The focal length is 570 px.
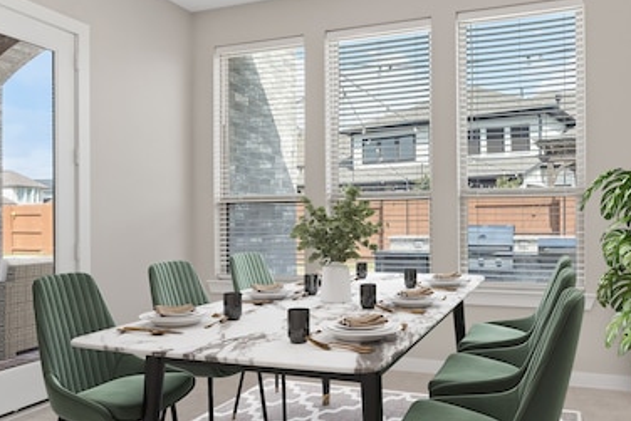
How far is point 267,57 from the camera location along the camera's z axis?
4930 mm

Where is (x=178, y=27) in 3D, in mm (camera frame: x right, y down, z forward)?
(-1150, -1551, 4976)

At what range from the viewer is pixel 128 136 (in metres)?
4.38

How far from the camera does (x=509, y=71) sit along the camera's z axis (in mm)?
4071

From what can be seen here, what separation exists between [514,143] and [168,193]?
2.77 meters

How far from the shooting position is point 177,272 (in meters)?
3.05

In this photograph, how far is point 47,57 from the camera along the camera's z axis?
3.75 metres

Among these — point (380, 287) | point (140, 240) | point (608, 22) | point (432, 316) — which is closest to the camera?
point (432, 316)

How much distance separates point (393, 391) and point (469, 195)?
1.50 meters

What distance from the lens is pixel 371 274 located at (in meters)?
3.66

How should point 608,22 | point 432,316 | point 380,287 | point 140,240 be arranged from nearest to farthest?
point 432,316
point 380,287
point 608,22
point 140,240

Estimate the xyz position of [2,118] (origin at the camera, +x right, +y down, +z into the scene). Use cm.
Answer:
(-179, -53, 344)

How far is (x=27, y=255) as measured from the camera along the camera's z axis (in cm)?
356

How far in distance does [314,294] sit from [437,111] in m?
2.03

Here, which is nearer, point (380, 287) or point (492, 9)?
point (380, 287)

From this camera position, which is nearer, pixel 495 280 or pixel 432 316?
pixel 432 316

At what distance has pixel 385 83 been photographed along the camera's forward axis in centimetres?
447

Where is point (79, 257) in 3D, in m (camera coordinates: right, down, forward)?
(-1.56, 0.31, 3.93)

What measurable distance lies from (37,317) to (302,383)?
2215 mm

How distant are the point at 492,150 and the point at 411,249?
0.95 metres

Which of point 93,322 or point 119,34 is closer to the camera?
point 93,322

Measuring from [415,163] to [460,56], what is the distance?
33.8 inches

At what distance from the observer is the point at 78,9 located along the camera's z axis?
3.95m
